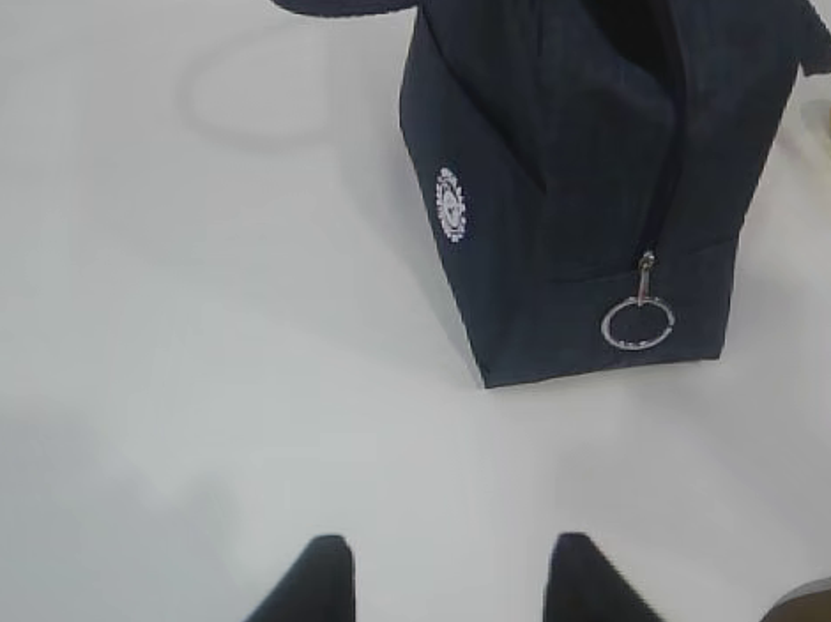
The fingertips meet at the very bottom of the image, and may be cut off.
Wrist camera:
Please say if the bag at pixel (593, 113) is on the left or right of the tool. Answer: I'm going with right.
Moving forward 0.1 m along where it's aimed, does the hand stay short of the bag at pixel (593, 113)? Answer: Yes
